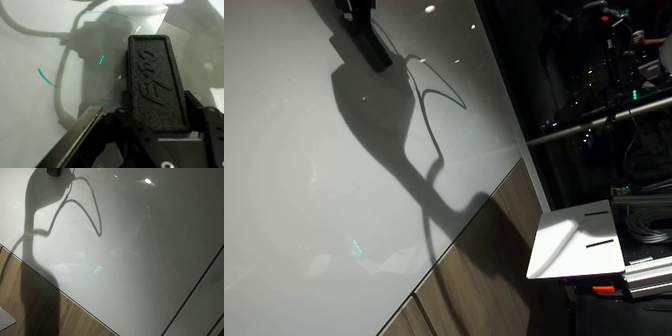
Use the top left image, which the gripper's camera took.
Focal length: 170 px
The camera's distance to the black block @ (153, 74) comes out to 16.2 centimetres.
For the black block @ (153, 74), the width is 4.8 centimetres.
